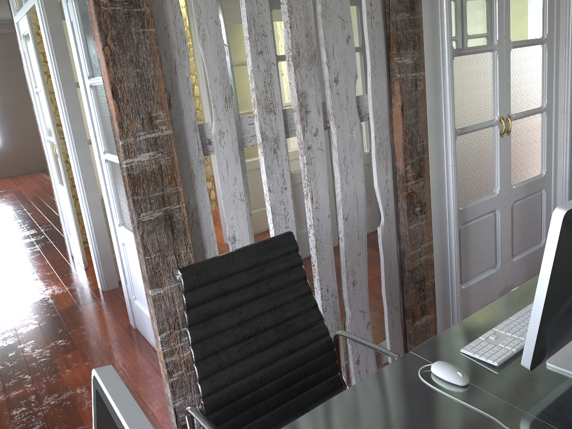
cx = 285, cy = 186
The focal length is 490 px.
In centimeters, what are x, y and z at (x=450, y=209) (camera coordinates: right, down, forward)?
(85, 12, 257)

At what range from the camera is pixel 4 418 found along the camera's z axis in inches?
98.8

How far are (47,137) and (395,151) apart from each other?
134 inches

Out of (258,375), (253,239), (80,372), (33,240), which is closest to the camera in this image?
(258,375)

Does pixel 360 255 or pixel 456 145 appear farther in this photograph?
pixel 456 145

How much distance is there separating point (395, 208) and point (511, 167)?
3.33ft

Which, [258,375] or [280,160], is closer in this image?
[258,375]

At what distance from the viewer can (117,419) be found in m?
0.56

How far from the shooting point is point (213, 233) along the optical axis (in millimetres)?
1852

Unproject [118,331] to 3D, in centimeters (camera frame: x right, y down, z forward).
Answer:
(-110, 95, 325)

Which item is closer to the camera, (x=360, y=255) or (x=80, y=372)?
(x=360, y=255)

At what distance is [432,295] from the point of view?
2.60m

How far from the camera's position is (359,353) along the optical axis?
2.40 metres

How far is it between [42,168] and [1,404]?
8.67 m

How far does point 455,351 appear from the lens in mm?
1394

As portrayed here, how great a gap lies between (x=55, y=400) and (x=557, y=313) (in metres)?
2.50

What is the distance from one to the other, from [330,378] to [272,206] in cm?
68

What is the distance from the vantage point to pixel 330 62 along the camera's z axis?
6.77ft

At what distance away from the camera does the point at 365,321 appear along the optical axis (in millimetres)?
2394

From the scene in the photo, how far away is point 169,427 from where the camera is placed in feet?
7.55

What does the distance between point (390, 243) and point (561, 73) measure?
167 cm

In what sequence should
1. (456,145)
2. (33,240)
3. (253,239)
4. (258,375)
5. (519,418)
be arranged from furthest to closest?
(33,240), (456,145), (253,239), (258,375), (519,418)

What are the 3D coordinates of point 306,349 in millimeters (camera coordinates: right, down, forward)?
(67, 536, 1632)
